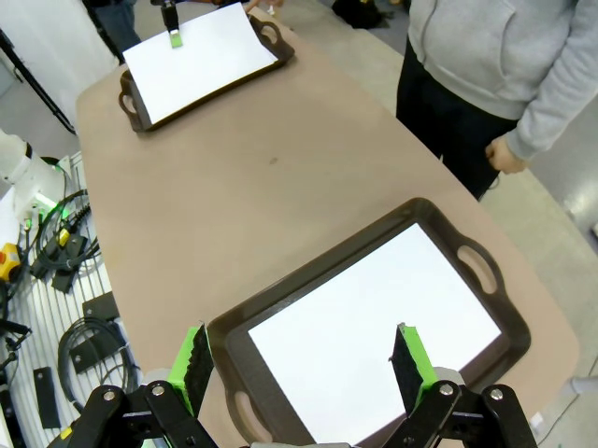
The surface at 492,189 and the surface at 361,367: which one is nearer to the camera?
Measured from the camera, the closer of the surface at 492,189 and the surface at 361,367 is the surface at 361,367.
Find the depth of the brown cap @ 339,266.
I don't see any brown cap in this image.
What is the true 3D distance from the surface at 147,354 to the sheet @ 374,327?
Going straight from the surface at 147,354 to the sheet @ 374,327 covers 34.4cm.
